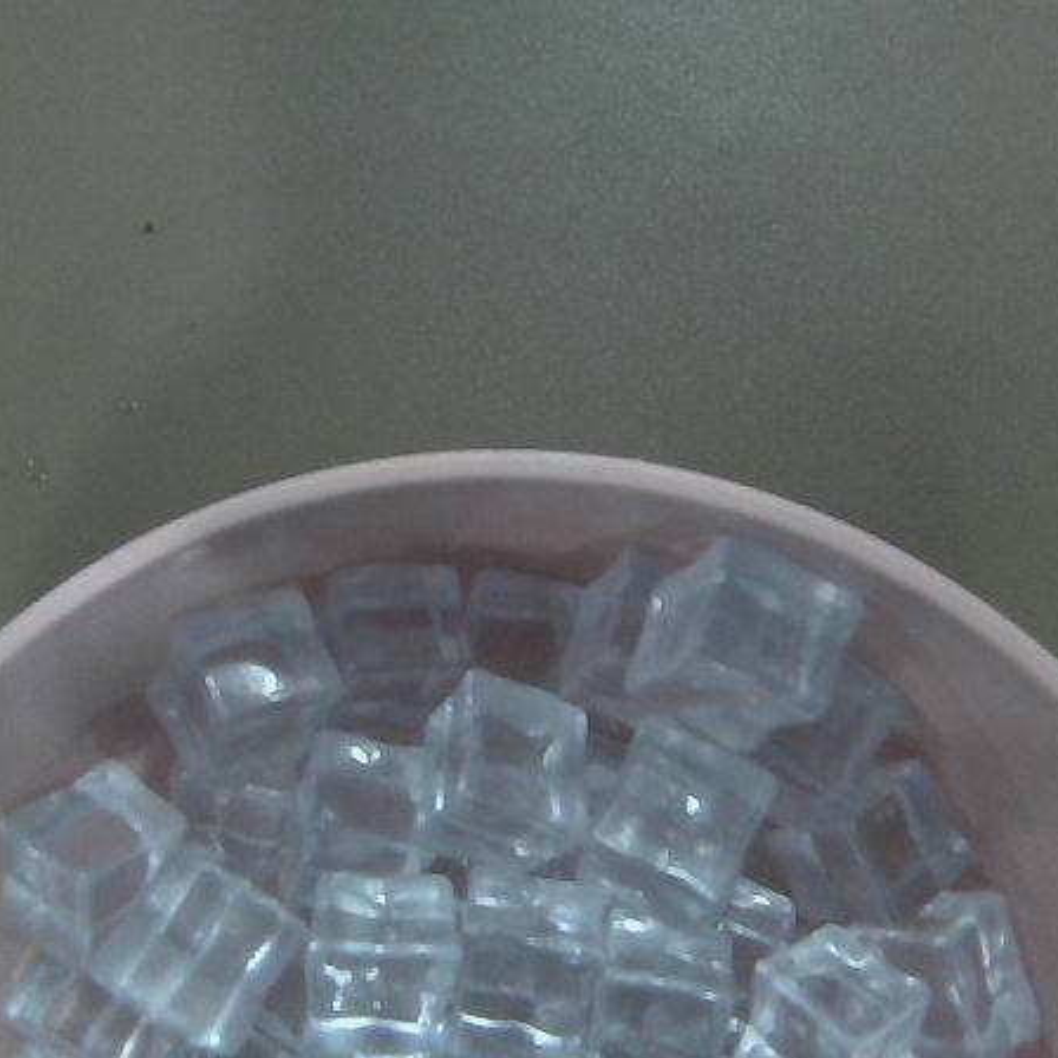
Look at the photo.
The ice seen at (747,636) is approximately 2.9 cm in width.
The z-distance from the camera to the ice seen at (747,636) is 15.4 cm.
